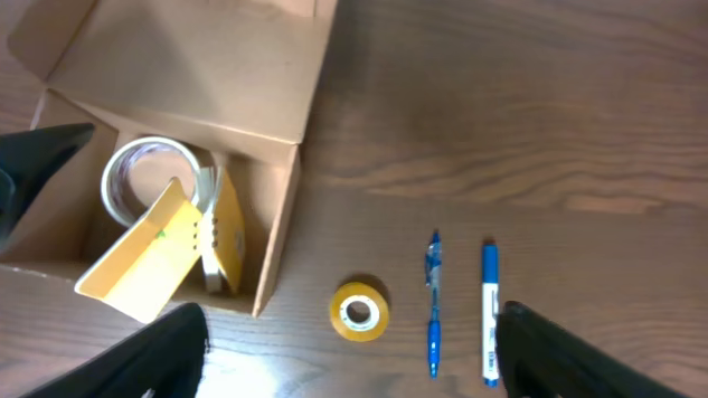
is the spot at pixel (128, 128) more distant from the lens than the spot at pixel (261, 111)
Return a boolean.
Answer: true
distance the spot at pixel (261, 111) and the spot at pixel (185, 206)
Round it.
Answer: 9 cm
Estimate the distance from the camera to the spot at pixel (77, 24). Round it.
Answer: 28 cm
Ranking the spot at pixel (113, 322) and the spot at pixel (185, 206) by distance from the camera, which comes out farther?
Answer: the spot at pixel (113, 322)
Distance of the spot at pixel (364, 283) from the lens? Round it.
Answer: 37 cm
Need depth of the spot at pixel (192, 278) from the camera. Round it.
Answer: 34 cm
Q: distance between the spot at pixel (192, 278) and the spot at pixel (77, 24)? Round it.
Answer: 23 cm
